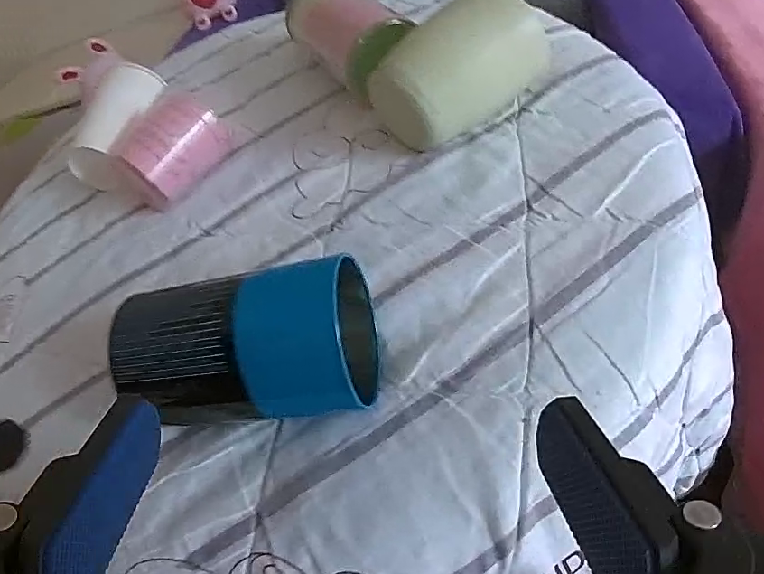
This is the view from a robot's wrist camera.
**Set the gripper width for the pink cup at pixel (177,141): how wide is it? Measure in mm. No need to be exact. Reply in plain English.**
To fit around the pink cup at pixel (177,141), the fingers should spread 74 millimetres.

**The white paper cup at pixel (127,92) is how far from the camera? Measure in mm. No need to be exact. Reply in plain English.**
The camera's distance to the white paper cup at pixel (127,92) comes out to 409 millimetres.

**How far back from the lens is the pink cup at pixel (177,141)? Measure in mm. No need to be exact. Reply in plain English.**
The camera's distance to the pink cup at pixel (177,141) comes out to 357 millimetres.

